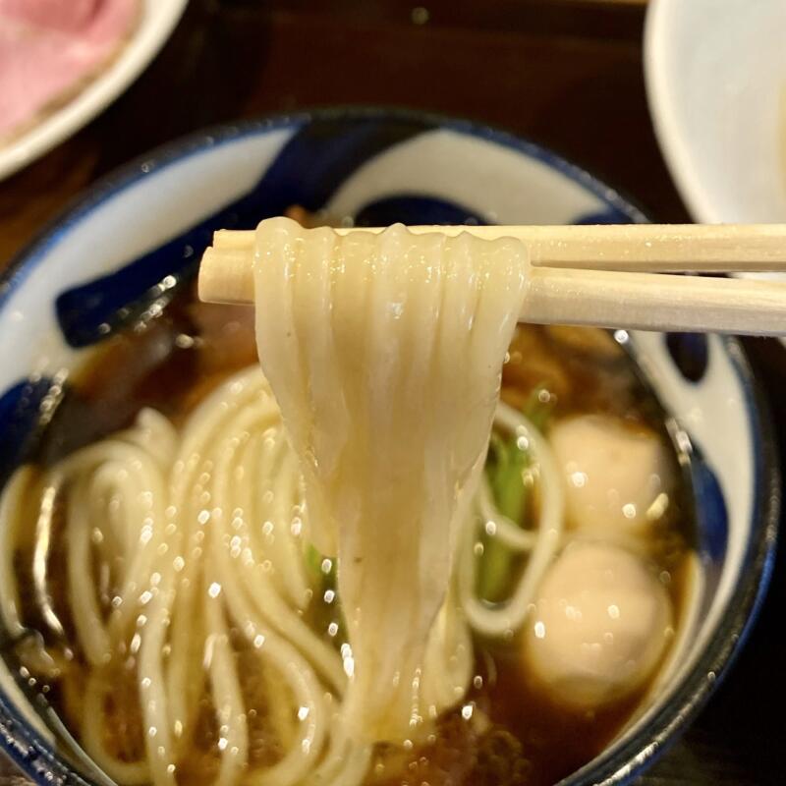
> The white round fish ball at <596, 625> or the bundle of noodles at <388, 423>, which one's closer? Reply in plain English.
The bundle of noodles is nearer the lens.
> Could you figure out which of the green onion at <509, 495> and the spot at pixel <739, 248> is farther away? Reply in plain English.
The green onion at <509, 495> sits farther back.
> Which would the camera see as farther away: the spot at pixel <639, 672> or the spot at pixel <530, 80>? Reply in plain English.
The spot at pixel <530, 80>, I'd say.
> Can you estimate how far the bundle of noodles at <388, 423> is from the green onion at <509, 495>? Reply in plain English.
Roughly 2.7 inches in a straight line.
